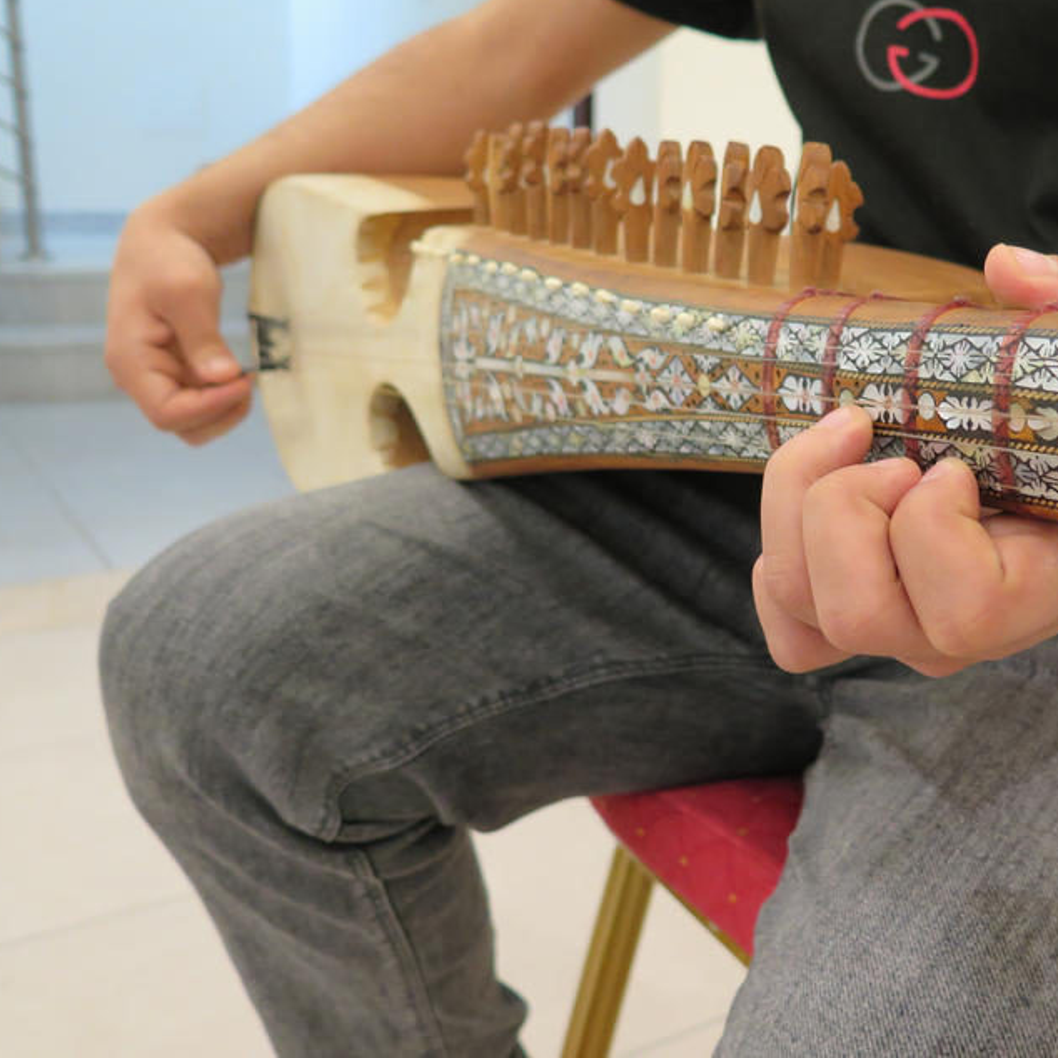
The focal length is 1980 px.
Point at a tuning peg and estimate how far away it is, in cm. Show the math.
Pixel: (808, 216)
Edges: (801, 289), (816, 142)
Apparent span = sqrt((816 - 801)^2 + (289 - 142)^2) = 148 px
Physical span: about 6.3 cm
Distance = focal length * physical span / apparent span = 1980 * 6.3 / 148 = 84.3 cm
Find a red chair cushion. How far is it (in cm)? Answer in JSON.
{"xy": [760, 823], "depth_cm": 95.2}
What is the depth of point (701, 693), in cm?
99.3
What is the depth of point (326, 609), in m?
0.984
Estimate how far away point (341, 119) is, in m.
1.302
